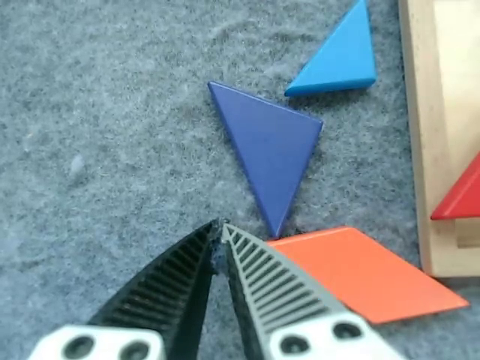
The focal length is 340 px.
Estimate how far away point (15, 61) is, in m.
0.148
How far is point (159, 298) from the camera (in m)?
0.089
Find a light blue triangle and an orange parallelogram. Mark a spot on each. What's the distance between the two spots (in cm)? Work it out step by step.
Light blue triangle: at (341, 56), depth ≈ 12.7 cm
Orange parallelogram: at (360, 271), depth ≈ 12.0 cm
Offset in the image plane ≈ 7.8 cm
Depth offset = 12.7 - 12.0 = 0.7 cm
Straight-line distance = √(offset in the image plane² + depth offset²) = √(7.8² + 0.7²) = 7.8 cm
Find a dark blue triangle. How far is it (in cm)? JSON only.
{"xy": [270, 150], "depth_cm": 12.6}
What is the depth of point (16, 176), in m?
0.144
